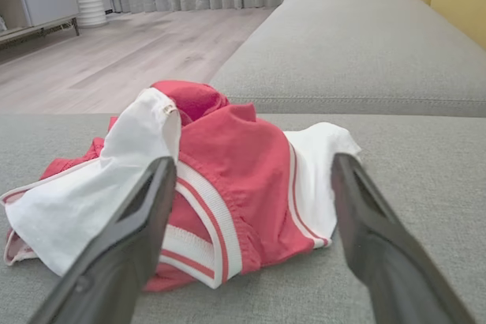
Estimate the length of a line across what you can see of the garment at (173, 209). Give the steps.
Actual span ≈ 14.0 cm
Endpoints: (160, 289), (195, 84)
Span in the image = √((195 − 160)² + (289 − 84)²) = 208 px
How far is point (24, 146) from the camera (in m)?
0.433
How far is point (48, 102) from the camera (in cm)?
168.2
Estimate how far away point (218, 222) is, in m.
0.219
